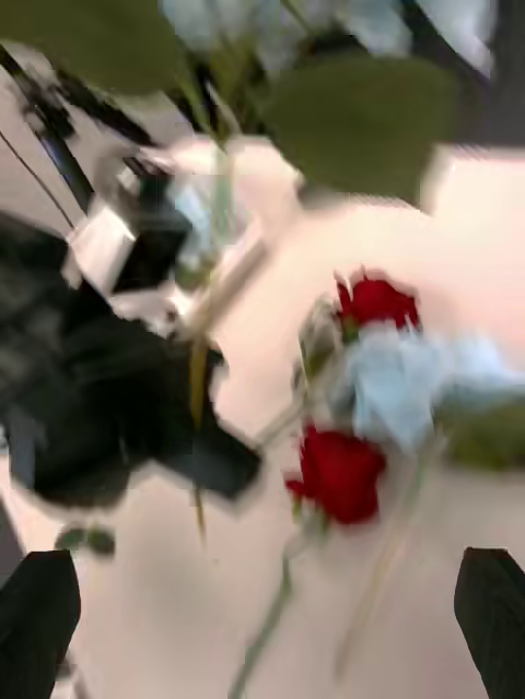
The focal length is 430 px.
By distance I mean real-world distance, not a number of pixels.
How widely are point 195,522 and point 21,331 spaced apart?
1.036 ft

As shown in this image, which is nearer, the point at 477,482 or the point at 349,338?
the point at 477,482

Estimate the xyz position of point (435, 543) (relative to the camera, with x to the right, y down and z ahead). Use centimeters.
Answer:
(13.9, 14.9, 33.0)

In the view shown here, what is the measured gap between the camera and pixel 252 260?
60.6 cm

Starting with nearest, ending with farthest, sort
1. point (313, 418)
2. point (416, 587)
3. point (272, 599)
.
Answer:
point (416, 587)
point (272, 599)
point (313, 418)

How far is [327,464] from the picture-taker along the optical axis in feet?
1.130

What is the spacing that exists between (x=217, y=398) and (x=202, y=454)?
31.1 centimetres

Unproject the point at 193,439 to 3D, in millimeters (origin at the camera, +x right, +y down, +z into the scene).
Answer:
(-30, 42, 204)

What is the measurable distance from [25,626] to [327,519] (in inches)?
13.02

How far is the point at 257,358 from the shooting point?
515 millimetres

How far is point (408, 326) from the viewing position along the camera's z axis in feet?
1.292

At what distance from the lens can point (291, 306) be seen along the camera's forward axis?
0.532 meters

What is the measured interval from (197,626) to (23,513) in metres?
0.328

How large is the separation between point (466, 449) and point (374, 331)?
12.2 cm

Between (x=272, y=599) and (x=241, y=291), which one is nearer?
(x=272, y=599)

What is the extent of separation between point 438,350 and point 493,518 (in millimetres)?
142

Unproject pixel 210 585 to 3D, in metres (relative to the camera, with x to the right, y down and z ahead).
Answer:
(-0.044, 0.221, 0.401)

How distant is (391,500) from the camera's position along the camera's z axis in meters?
0.362

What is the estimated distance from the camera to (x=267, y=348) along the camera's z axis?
51.5cm

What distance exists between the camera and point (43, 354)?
0.581 feet

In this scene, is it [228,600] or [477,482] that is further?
[228,600]

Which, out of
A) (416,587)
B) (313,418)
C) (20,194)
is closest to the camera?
(416,587)

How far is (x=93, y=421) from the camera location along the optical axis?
16.7 centimetres
